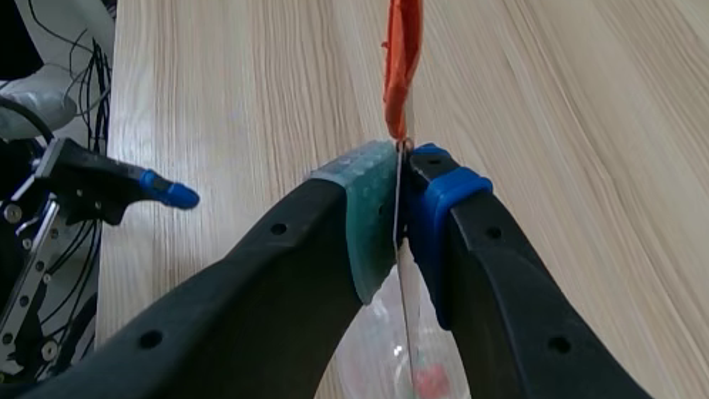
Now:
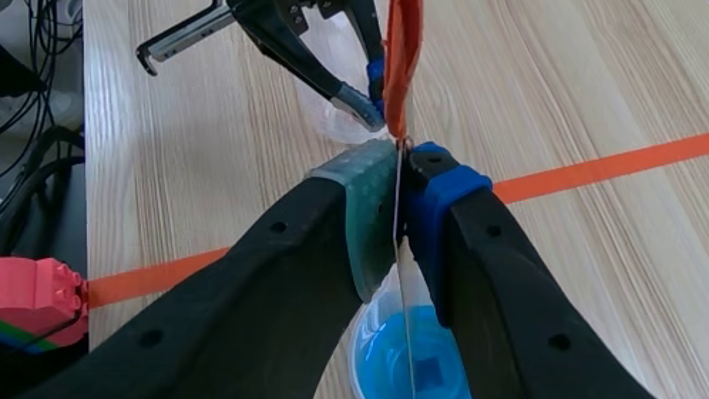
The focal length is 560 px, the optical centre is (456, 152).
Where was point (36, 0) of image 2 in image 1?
[94, 120]
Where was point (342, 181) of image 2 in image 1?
on the gripper
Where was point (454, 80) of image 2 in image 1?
hidden
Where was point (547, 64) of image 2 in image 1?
[682, 291]
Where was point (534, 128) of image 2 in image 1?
out of view
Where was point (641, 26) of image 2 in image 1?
out of view
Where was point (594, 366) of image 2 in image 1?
on the gripper
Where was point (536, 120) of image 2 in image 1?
[676, 384]
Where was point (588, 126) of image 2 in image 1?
out of view
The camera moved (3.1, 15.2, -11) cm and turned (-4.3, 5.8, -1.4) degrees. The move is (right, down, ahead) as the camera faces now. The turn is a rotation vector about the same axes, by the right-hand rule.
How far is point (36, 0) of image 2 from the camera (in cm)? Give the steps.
Same point in image 1: (94, 120)
Lens distortion: too large to triangulate
Depth ≈ 118.8 cm
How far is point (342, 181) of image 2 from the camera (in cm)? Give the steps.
Same point in image 1: it moves with the camera, so can't triangulate
Depth ≈ 10.0 cm
